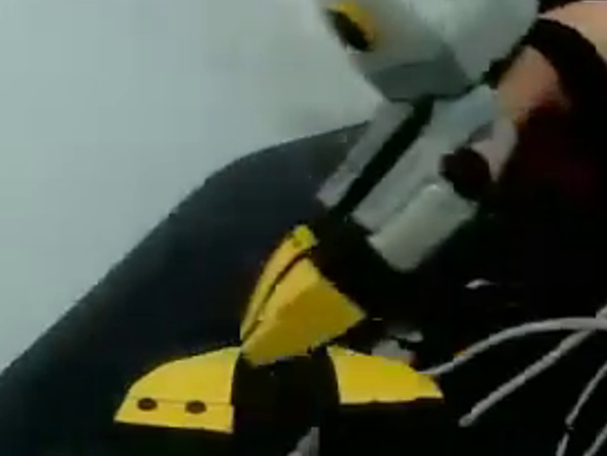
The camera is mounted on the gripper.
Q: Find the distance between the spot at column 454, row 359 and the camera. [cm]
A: 19.5 cm
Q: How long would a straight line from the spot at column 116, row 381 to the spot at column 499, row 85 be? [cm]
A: 27.3 cm
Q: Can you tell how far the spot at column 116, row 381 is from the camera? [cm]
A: 27.8 cm
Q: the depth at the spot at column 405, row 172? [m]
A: 0.169 m
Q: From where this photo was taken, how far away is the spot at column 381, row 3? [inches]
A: 5.9 in
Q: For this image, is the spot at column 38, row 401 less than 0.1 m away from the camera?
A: no
